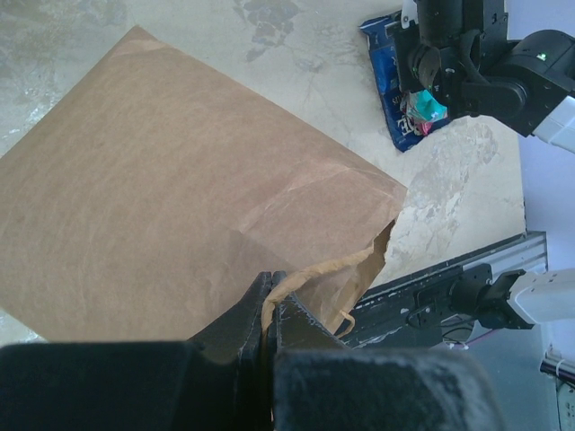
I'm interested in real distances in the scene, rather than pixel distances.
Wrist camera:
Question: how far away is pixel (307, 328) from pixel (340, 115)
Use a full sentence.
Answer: The Euclidean distance from pixel (340, 115) to pixel (307, 328) measures 489 mm.

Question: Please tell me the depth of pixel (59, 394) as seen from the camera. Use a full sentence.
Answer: Looking through the camera, pixel (59, 394) is about 30 mm away.

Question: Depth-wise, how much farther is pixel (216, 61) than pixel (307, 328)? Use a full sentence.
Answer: The camera's distance to pixel (216, 61) is greater than its distance to pixel (307, 328) by 362 mm.

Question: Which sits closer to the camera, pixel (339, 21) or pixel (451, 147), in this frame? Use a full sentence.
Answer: For pixel (339, 21) versus pixel (451, 147), closer to the camera is pixel (339, 21).

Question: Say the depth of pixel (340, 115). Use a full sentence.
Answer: The distance from the camera to pixel (340, 115) is 532 mm.

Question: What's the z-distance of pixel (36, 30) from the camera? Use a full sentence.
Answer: The depth at pixel (36, 30) is 363 mm.

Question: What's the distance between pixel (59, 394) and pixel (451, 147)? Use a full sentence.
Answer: In the real scene, pixel (59, 394) and pixel (451, 147) are separated by 703 mm, point to point.

